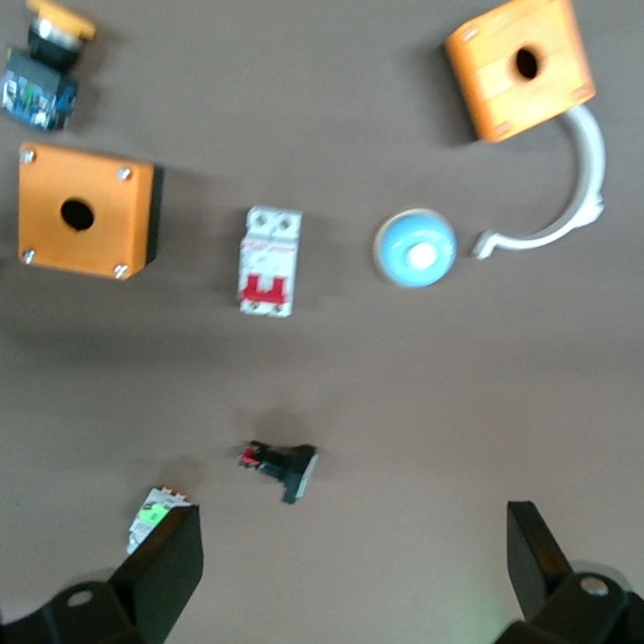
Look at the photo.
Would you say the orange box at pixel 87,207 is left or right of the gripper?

That's left.

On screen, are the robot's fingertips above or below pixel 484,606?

In the image, the robot's fingertips are above pixel 484,606.

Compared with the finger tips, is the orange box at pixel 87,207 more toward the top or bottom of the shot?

The orange box at pixel 87,207 is closer to the top edge than the finger tips.

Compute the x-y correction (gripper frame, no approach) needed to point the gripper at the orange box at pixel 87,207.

Shift 19.2 cm to the left and 11.7 cm up.

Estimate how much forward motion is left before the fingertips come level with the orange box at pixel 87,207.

I'd say 20.4 cm.

